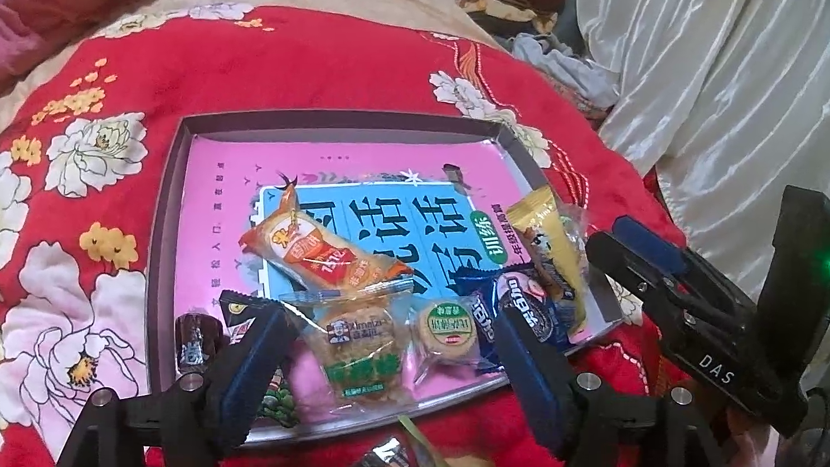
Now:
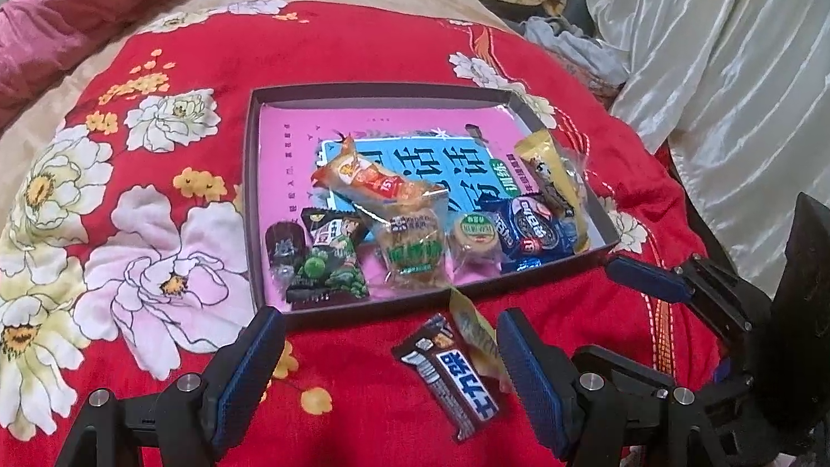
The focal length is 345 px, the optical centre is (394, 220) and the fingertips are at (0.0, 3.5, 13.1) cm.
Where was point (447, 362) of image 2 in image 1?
out of view
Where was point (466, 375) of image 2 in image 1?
out of view
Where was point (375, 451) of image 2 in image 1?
out of view
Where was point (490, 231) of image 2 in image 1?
[466, 327]
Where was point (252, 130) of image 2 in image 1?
[175, 173]
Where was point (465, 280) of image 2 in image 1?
[429, 391]
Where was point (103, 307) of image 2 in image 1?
[14, 388]
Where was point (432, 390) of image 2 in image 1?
out of view
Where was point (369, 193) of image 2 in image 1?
[307, 275]
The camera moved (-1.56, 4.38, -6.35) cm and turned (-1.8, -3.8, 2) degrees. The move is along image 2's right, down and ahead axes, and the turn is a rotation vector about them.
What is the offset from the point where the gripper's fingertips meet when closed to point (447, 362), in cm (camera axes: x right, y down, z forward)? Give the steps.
Same point in image 1: out of view, so can't triangulate
Depth by eye ~ 19.1 cm
Right of the camera ~ 3.2 cm
Down from the camera ~ 8.4 cm
From the fingertips = (right, down, depth) - fingertips = (3.2, 8.4, 19.1) - (0.0, 3.5, 13.1) = (3.2, 4.9, 6.0) cm
Between the fingers? no
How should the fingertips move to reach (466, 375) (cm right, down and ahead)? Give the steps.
Same point in image 1: out of view, so can't triangulate
Depth by eye ~ 19.1 cm
Right of the camera ~ 4.4 cm
Down from the camera ~ 9.4 cm
From the fingertips = (right, down, depth) - fingertips = (4.4, 9.4, 19.1) - (0.0, 3.5, 13.1) = (4.4, 5.9, 6.0) cm
Between the fingers? no
